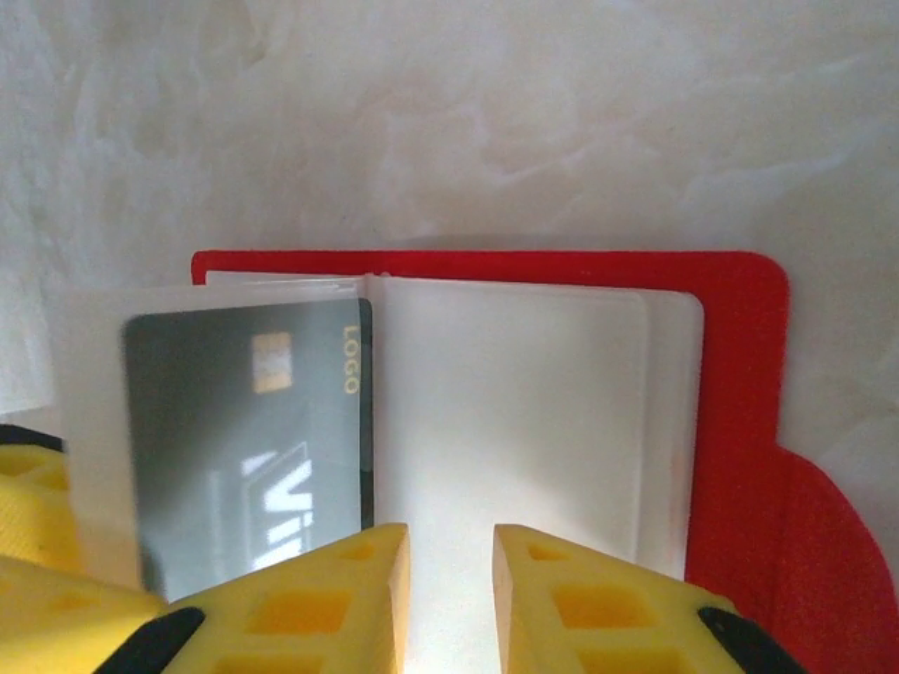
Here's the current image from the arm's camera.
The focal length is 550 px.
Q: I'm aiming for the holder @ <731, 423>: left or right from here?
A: right
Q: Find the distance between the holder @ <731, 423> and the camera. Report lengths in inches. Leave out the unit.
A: 3.4
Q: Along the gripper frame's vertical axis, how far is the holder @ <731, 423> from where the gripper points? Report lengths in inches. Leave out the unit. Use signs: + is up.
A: +1.0
